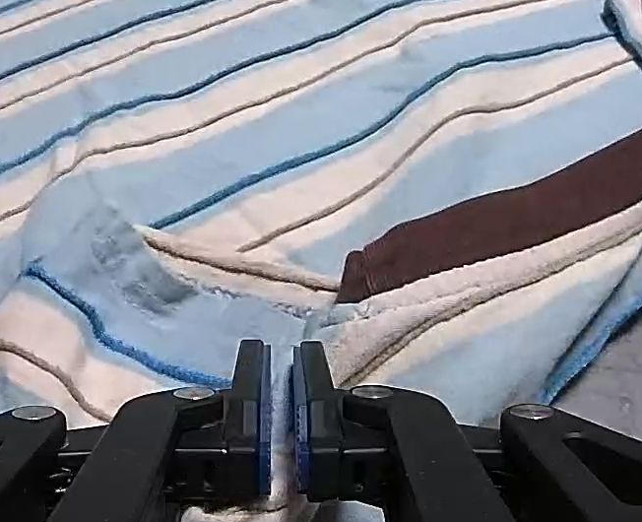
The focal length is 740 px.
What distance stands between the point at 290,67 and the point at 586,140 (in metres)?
0.119

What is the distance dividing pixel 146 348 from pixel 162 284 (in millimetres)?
20

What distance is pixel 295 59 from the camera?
291 mm

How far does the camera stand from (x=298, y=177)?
9.39 inches

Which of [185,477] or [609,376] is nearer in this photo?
[185,477]

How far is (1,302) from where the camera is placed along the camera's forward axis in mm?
192

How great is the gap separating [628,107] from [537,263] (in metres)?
0.129

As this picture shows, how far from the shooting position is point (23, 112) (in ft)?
0.867

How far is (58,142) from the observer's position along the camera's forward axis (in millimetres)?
249

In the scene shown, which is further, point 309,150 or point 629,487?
point 309,150

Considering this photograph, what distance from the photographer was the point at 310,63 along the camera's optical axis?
11.37 inches

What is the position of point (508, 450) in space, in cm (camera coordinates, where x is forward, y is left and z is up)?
(9.6, -2.5, -2.6)

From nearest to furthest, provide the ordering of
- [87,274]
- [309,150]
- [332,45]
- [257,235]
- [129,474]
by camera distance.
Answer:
[129,474], [87,274], [257,235], [309,150], [332,45]

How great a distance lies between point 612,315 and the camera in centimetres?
19.4

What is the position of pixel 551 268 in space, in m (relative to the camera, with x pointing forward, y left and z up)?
(0.185, -0.059, -0.003)

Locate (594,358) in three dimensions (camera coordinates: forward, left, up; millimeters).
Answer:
(197, -77, -28)

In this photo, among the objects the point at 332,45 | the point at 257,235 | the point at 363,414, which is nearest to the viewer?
the point at 363,414

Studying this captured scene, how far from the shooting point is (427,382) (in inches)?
6.34

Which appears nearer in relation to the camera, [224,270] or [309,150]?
[224,270]

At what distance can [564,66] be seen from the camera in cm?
29.3

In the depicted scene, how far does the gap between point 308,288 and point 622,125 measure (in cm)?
14.7

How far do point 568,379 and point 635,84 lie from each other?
15.9 centimetres
